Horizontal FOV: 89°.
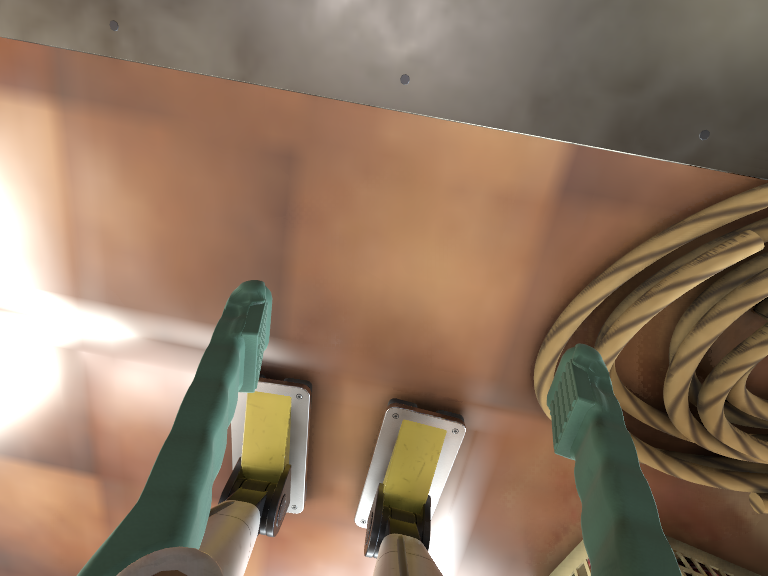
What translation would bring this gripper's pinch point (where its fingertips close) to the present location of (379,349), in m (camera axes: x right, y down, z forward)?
(-0.018, 0.054, 0.329)

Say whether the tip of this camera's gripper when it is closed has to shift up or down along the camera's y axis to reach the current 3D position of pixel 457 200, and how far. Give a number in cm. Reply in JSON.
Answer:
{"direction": "up", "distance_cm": 12.0}

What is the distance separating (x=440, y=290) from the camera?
0.468 meters

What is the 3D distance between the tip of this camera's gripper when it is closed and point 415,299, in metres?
0.302

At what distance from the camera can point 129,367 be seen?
1.796ft

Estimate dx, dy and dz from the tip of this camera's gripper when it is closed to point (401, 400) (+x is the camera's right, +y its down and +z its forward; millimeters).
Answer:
(11, 124, 346)

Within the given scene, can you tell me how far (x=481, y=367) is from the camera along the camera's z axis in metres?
0.500

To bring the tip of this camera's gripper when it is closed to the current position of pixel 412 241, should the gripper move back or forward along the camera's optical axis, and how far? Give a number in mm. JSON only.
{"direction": "forward", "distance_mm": 276}

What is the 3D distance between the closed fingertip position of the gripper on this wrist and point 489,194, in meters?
0.298

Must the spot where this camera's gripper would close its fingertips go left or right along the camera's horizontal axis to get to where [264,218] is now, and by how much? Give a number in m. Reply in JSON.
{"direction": "left", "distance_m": 0.151}

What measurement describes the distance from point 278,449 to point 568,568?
46.7cm

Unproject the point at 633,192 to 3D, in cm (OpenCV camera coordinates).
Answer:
(26.1, -10.0, 41.2)

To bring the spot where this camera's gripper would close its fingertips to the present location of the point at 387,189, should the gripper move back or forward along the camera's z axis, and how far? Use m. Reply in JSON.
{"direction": "forward", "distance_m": 0.258}

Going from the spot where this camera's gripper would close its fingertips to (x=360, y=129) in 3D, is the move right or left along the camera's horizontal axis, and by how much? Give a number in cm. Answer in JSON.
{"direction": "left", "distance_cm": 3.7}

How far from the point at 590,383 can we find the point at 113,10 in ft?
1.736

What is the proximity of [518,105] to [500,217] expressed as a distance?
112 mm

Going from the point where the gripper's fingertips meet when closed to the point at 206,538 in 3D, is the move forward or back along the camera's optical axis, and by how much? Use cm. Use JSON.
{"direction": "forward", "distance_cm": 17.1}

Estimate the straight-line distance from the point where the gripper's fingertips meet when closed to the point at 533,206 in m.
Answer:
0.313

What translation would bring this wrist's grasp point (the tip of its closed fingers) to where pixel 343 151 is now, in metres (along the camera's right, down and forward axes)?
(-0.056, -0.171, 0.248)

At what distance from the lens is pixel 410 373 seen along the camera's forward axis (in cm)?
51.2
